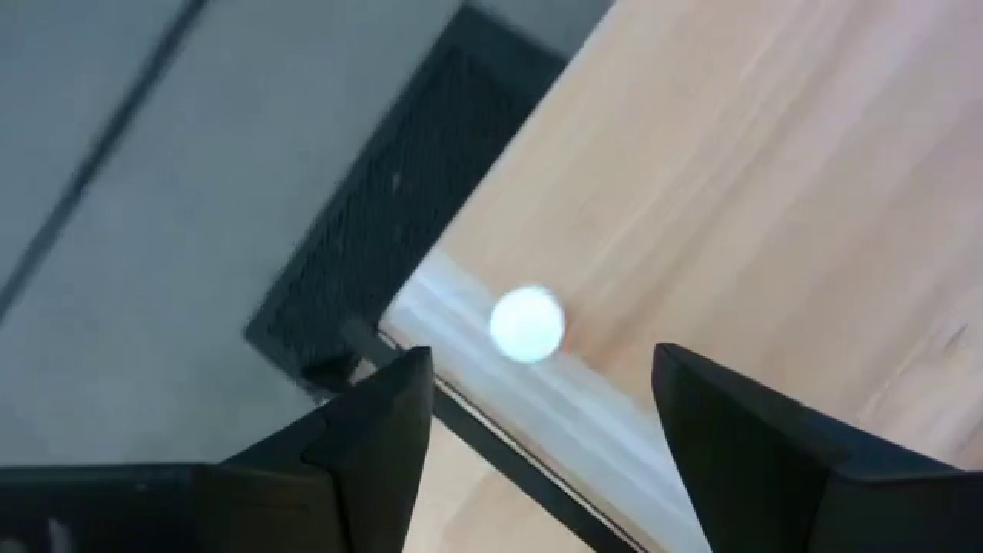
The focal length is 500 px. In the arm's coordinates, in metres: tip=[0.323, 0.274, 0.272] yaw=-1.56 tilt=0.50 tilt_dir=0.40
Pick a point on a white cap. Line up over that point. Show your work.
White cap: at (527, 323)
Where the gripper would land: (575, 352)
Offset right in the picture ≈ -0.013 m
Offset up in the picture ≈ 0.012 m
Picture right, in the arm's axes = (cos(yaw), sin(yaw)) = (cos(-1.56), sin(-1.56)) = (0.011, -1.000)
Picture up, in the arm's axes = (-sin(yaw), cos(yaw)) = (1.000, 0.011)
Move = offset right × picture right + offset up × picture up = -0.013 × (0.011, -1.000) + 0.012 × (1.000, 0.011) = (0.012, 0.013) m
Goal = tip + move = (0.323, 0.274) + (0.012, 0.013) = (0.335, 0.287) m
Distance to move = √(0.012² + 0.013²) = 0.018 m
Lined up already (within 0.02 m)? 0.018 < 0.02, so yes
